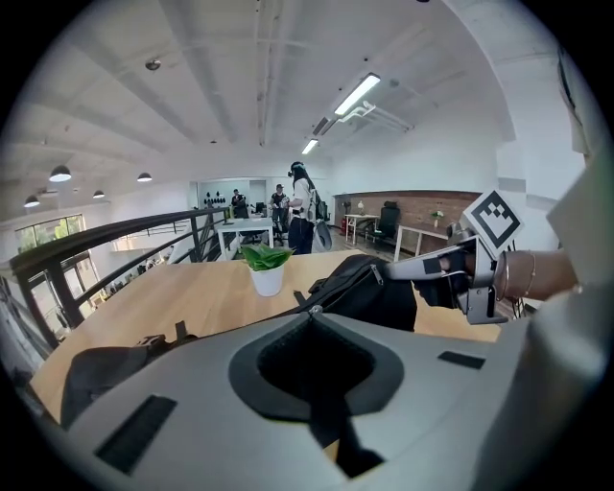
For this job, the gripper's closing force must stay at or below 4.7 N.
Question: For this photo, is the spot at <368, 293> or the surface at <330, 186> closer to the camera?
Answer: the spot at <368, 293>

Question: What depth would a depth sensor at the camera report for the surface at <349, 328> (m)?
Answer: Somewhere near 0.08 meters.

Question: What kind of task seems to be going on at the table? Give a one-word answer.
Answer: Packing

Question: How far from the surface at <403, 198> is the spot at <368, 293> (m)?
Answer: Best guess: 3.52 meters.

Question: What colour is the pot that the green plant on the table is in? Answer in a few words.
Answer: It is white.

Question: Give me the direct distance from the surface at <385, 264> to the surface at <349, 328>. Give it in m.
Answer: Somewhere around 0.15 meters.

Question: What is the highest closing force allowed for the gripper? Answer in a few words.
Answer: 4.7 N at most

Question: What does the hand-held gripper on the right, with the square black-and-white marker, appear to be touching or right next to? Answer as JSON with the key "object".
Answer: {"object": "black bag"}

